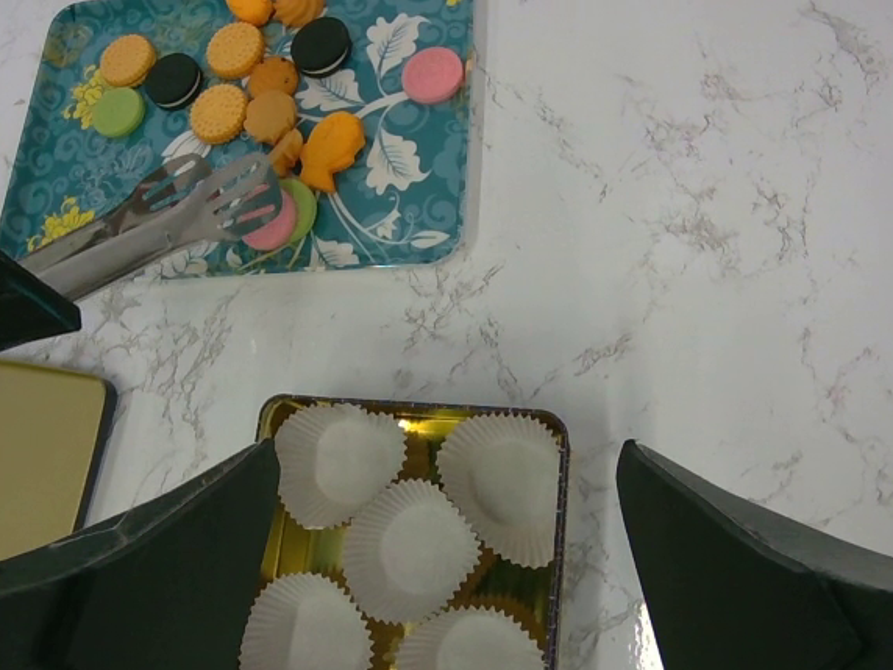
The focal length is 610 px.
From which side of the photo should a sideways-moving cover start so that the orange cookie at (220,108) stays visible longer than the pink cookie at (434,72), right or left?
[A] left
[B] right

B

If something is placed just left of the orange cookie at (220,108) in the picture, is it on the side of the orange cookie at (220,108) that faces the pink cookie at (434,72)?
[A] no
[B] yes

A

